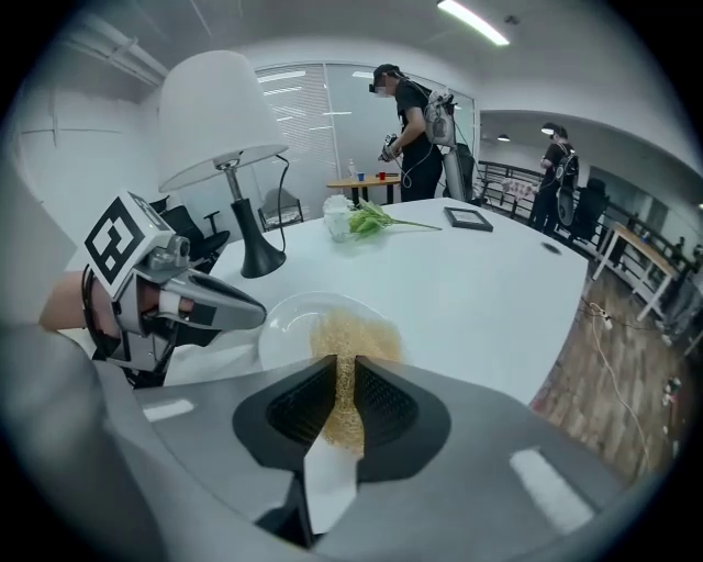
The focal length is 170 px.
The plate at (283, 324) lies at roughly 18.4 cm from the camera.
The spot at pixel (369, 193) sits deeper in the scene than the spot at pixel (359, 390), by 194.1 cm.
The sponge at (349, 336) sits 11.5 cm from the camera.
